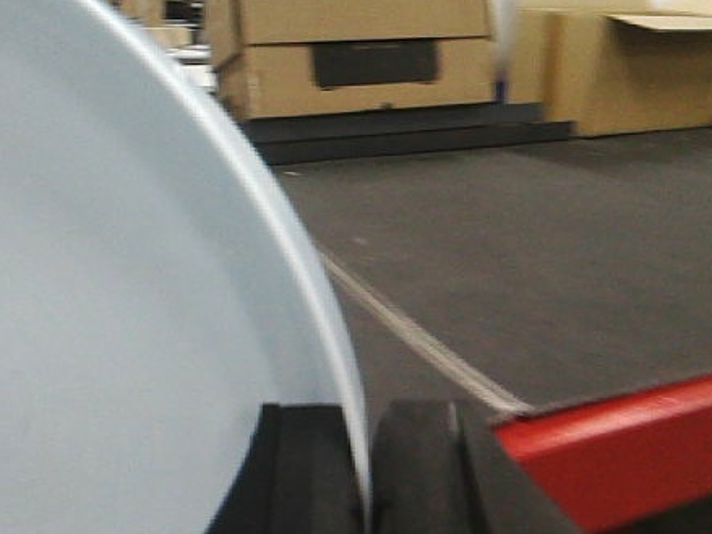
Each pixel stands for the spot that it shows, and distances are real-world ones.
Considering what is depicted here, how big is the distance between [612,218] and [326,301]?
107.2 cm

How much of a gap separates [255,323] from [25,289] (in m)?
0.045

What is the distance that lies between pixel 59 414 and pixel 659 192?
1.242 m

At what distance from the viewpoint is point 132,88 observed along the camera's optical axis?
0.382 ft

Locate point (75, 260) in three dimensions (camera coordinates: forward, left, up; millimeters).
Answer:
(138, 48, 1)

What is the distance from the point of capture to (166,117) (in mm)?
116

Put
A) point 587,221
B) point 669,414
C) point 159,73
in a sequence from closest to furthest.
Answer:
point 159,73 → point 669,414 → point 587,221

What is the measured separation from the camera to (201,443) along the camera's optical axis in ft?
0.445

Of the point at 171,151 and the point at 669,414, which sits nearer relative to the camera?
the point at 171,151

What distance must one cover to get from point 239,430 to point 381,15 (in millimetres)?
1422

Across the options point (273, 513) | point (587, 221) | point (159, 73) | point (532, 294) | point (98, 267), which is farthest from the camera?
point (587, 221)

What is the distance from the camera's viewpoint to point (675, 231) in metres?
1.072

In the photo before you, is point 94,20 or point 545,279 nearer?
point 94,20

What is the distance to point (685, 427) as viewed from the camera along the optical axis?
0.671 metres

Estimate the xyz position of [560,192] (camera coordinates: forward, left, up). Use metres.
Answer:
(1.225, -0.313, 0.115)

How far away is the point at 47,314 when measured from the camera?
0.141 meters

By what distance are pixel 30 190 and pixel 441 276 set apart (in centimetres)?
80.2

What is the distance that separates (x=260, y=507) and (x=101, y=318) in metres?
0.065

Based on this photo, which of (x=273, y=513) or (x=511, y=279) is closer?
(x=273, y=513)

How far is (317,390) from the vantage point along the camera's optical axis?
0.116 m

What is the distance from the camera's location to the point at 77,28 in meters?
0.116

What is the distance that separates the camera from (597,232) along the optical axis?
3.477 feet

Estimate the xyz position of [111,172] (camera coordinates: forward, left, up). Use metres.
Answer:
(0.130, 0.040, 0.015)
